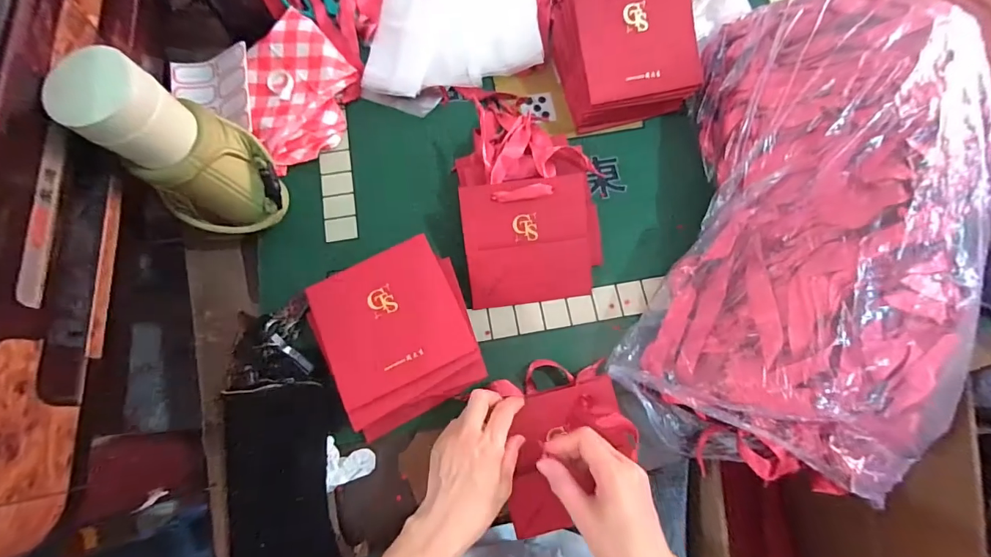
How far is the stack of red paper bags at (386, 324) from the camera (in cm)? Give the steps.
Endpoints: (362, 261), (430, 408)
True span ≈ 17.5 cm
Span in the image = √((430 - 362)² + (408 - 261)²) = 162 px
Focal length ≈ 420 px
Distance from the camera = focal length × true span / span in the image = 420 × 17.5 / 162 = 45.4 cm
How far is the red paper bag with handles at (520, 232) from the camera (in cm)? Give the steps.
Endpoints: (464, 248), (597, 232)
True span ≈ 15.3 cm
Span in the image = √((597 - 464)² + (248 - 232)²) = 134 px
Distance from the camera = focal length × true span / span in the image = 420 × 15.3 / 134 = 48.0 cm
